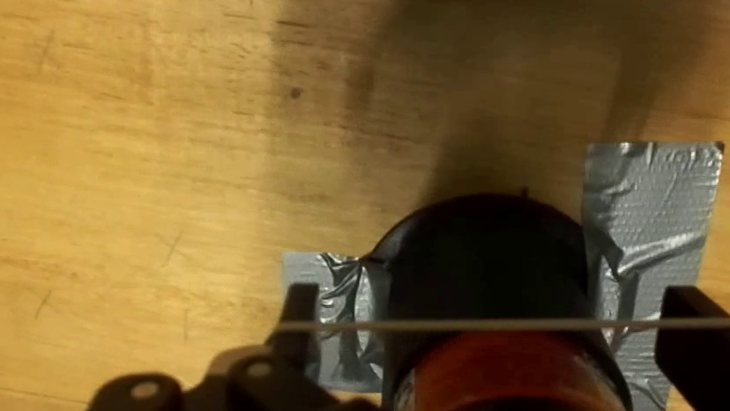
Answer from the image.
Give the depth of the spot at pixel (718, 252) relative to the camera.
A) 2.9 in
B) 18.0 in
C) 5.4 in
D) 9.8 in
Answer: D
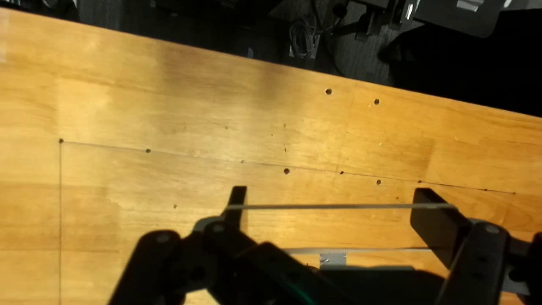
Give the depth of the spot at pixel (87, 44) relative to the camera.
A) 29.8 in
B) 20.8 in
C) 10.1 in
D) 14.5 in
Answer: D
